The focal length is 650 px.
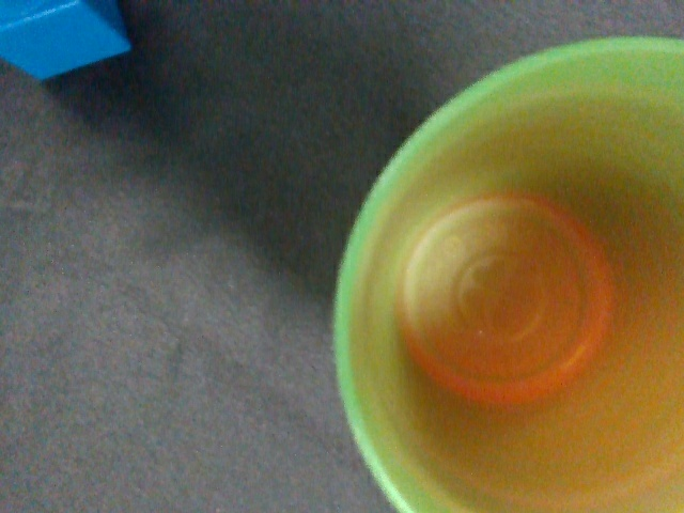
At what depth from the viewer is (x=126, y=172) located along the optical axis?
0.20 meters

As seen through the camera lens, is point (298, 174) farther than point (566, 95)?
Yes

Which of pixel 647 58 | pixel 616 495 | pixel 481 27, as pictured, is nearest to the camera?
pixel 647 58

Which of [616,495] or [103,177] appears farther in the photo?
[103,177]

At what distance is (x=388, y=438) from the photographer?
0.10 metres

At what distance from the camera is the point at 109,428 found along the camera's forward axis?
0.20 meters

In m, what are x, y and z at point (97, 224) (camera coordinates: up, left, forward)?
(0.010, 0.077, 0.205)

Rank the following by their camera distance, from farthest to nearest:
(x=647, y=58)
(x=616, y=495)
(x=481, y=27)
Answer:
1. (x=481, y=27)
2. (x=616, y=495)
3. (x=647, y=58)

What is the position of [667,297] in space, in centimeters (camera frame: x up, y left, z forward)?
(-0.9, -7.1, 14.4)

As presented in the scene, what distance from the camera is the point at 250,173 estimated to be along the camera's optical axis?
20.4 cm

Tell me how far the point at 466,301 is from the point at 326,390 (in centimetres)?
5.8

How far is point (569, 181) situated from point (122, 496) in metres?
0.16

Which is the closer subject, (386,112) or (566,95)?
(566,95)

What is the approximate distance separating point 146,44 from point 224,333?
3.69 inches

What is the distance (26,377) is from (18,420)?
0.01 m

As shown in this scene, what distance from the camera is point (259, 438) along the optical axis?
0.670ft

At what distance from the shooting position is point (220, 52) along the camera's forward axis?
0.669 feet

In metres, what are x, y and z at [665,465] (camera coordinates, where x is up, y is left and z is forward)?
(-0.039, -0.060, 0.121)

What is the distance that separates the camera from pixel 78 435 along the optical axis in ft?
0.68

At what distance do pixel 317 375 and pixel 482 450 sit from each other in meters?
0.08

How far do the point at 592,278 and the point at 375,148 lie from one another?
0.08m

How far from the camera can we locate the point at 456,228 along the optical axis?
0.555 feet

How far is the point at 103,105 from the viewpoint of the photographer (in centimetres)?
20.5
